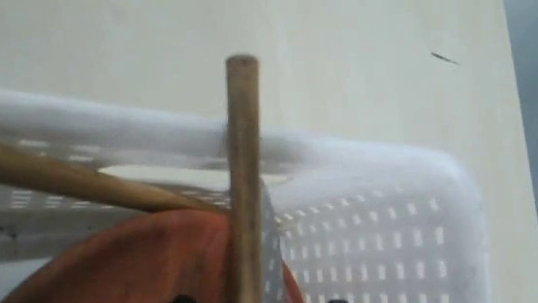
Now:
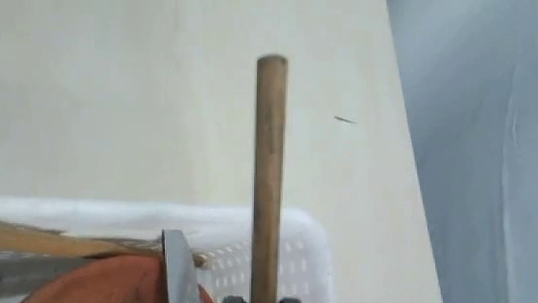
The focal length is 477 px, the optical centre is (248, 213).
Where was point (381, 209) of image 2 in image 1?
[482, 172]
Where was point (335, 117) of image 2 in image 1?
[432, 53]
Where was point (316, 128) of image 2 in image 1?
[411, 65]
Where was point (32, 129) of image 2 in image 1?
[59, 37]
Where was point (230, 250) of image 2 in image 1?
[316, 210]
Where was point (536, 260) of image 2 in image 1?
out of view
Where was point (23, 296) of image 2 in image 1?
[46, 259]
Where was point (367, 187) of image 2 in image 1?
[468, 144]
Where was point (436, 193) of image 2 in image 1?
hidden
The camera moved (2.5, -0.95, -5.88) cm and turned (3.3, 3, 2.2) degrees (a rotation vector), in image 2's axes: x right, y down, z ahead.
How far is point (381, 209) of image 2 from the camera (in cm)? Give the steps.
Match in image 1: (482, 172)
Lens distortion: small
With the camera's turn undone = (482, 172) rotated by (-3.3, -3, -2.2) degrees = (450, 192)
Parallax in x = 450 - 381 = 69 px
Pixels from centre = 450 - 248 = 202 px
Depth = (focal length * move right - pixels from centre * move ahead) / parallax = (477 * 2.5 - 202 * (-5.88)) / 69 = (1192.5 - (-1187.76)) / 69 = 2380.26 / 69 = 34.5 cm
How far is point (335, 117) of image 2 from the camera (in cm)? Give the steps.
Match in image 1: (432, 53)
Lens distortion: small
With the camera's turn undone = (432, 53) rotated by (-3.3, -3, -2.2) degrees = (395, 79)
Parallax in x = 395 - 335 = 60 px
Pixels from centre = 395 - 248 = 147 px
Depth = (focal length * move right - pixels from centre * move ahead) / parallax = (477 * 2.5 - 147 * (-5.88)) / 60 = (1192.5 - (-864.36)) / 60 = 2056.86 / 60 = 34.3 cm
